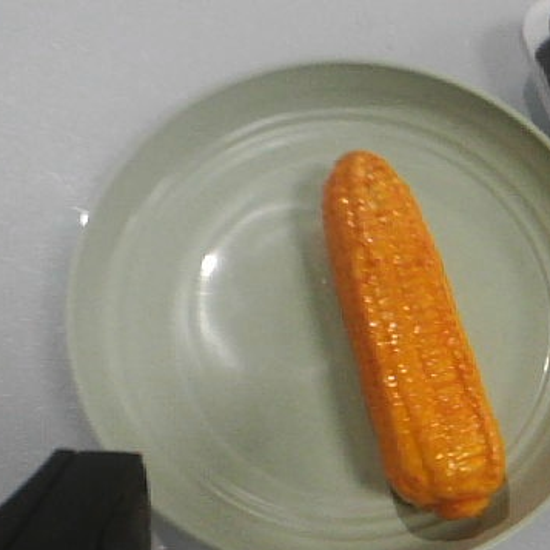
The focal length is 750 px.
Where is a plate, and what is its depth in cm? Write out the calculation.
Pixel: (190, 308)
Endpoints: (185, 108), (514, 531)
Apparent size = √((514 − 185)² + (531 − 108)²) = 536 px
Real size ≈ 19.2 cm
Depth = focal length × real size ÷ apparent size = 750 × 19.2 ÷ 536 = 26.9 cm
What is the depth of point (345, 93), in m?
0.30
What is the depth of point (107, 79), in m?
0.32
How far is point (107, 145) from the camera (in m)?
0.31
